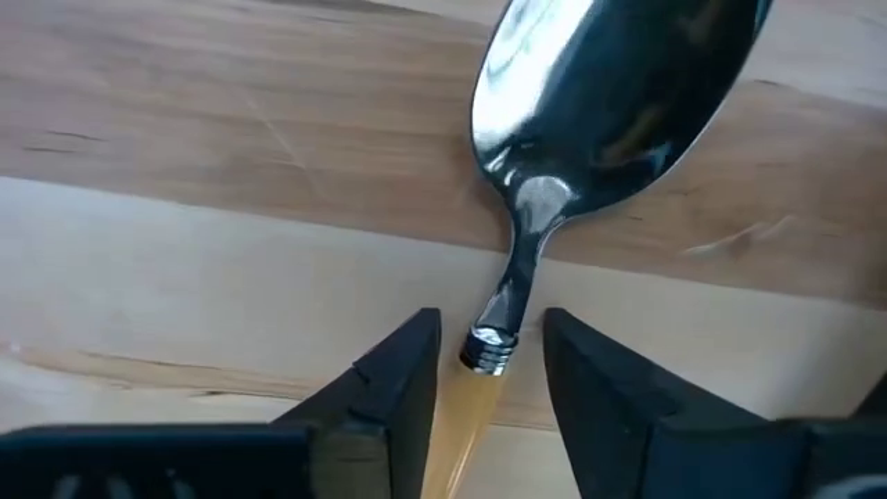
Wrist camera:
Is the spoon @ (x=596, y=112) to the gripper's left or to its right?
Right
